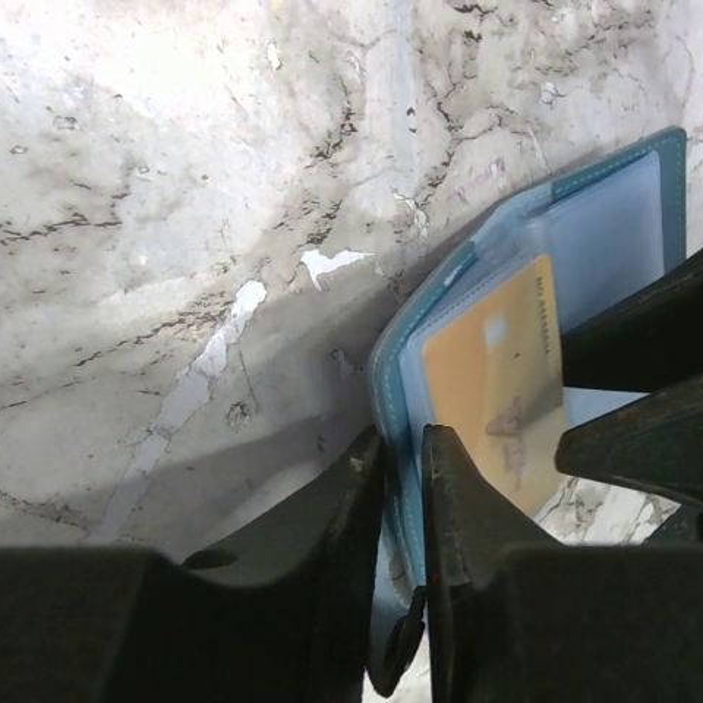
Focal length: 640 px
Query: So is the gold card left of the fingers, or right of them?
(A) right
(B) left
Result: (A) right
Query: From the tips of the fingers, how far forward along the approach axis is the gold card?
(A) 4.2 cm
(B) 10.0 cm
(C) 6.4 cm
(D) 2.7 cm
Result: (D) 2.7 cm
